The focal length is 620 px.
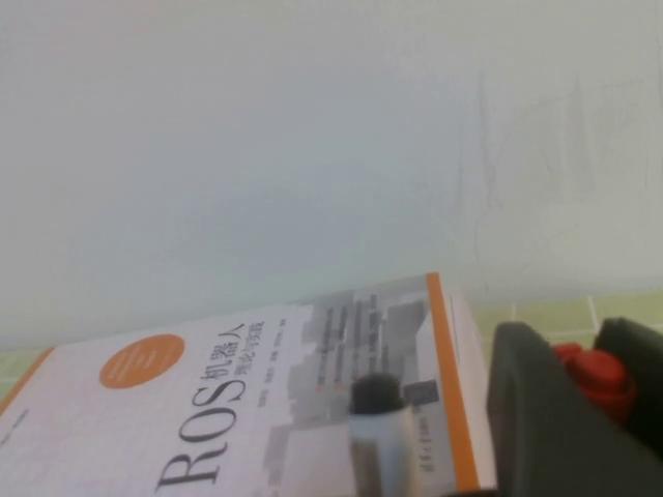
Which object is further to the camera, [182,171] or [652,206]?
[182,171]

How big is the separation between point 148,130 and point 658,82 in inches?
13.20

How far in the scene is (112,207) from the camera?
1.637ft

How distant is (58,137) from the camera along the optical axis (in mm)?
479

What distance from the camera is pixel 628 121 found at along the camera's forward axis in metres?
0.381

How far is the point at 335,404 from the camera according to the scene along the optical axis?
0.290 metres

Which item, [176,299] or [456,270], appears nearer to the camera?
[456,270]

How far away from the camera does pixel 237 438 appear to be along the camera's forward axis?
0.287 m

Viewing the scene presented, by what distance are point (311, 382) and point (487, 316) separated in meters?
0.188

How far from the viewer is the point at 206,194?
18.63 inches

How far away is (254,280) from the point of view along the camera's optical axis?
19.74 inches

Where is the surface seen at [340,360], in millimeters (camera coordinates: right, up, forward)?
(9, -54, 320)

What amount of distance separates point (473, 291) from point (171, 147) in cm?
24.6

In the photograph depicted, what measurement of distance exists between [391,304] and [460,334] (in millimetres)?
42

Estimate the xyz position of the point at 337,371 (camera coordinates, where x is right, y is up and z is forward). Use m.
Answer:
(0.007, -0.058, 0.313)

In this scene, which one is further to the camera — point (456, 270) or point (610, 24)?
point (456, 270)

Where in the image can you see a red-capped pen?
(588, 374)

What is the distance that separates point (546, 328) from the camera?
418 millimetres
